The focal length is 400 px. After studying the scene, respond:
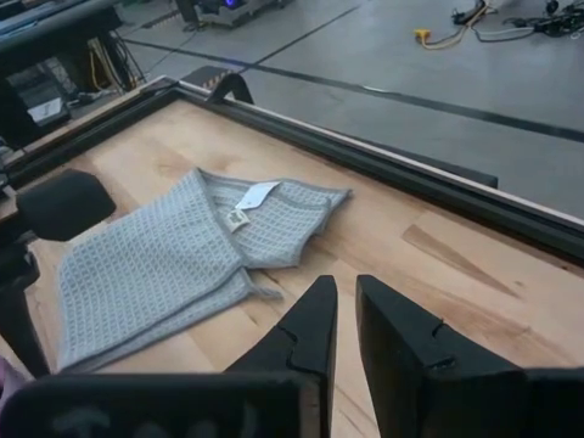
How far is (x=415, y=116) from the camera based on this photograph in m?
2.114

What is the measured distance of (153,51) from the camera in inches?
185.47

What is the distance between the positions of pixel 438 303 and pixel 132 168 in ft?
1.539

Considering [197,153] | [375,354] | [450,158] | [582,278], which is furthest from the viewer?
[450,158]

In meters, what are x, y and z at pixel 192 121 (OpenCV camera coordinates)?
(-0.158, -0.157, 0.639)

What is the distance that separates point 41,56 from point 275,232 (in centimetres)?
88.3

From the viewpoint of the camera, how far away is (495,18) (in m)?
2.724

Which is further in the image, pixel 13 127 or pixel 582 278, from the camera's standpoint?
pixel 13 127

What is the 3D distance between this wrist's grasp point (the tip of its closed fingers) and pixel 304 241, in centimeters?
22.4

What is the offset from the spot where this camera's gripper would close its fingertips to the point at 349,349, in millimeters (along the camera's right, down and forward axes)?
(26, 71, 162)

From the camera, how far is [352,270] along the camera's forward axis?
32.2 cm

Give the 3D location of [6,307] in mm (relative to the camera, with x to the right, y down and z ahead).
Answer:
(-149, 46, 209)

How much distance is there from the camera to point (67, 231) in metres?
0.209

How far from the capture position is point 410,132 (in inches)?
79.13

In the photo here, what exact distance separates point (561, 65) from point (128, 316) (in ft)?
8.227

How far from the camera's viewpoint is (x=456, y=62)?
7.937 ft

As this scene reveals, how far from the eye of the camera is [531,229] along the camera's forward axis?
28.6 centimetres

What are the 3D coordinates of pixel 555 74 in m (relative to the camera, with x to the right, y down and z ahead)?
(1.380, -0.756, 2.004)

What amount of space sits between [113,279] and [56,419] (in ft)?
1.246

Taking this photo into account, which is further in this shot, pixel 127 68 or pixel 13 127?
pixel 127 68

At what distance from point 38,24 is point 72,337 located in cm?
87.2

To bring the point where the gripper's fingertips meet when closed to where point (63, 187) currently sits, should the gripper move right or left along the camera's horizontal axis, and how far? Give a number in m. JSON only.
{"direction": "left", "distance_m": 0.134}

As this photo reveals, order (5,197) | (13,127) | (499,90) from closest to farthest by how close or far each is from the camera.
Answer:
1. (5,197)
2. (13,127)
3. (499,90)

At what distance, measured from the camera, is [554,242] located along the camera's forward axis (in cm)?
27.7

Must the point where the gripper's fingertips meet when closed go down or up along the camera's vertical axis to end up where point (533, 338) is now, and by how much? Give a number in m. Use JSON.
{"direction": "down", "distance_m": 0.056}

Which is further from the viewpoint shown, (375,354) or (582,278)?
(582,278)

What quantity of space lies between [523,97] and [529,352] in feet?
6.886
